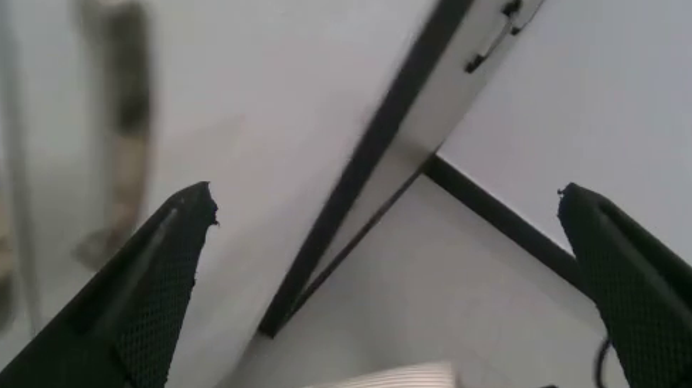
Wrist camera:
### is the point at 477,214 nearer to camera compared to the point at 570,75
[A] No [B] Yes
[A] No

### What's the camera's distance to the point at 670,14?
[A] 5.50 meters [B] 0.53 meters [C] 1.15 meters [D] 2.52 meters
[C] 1.15 meters

### If I'm looking through this camera, how far away is the point at 645,121?
[A] 2.16 meters [B] 1.27 meters [C] 6.17 meters [D] 3.65 meters
[B] 1.27 meters

### I want to know how far the point at 637,207 is from the camera.
[A] 2.05 meters [B] 1.34 meters
[B] 1.34 meters

### For this image, determine the depth of the point at 441,347.
[A] 0.18 meters [B] 1.15 meters [C] 0.62 meters [D] 0.33 meters
[B] 1.15 meters

